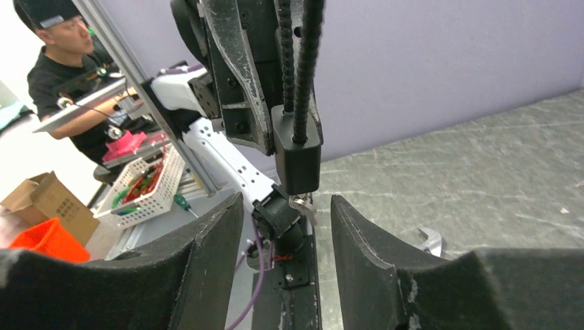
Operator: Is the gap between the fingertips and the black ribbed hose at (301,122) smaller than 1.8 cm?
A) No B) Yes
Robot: A
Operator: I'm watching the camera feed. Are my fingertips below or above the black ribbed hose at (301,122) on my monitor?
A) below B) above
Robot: A
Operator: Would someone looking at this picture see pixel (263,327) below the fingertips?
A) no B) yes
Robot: B
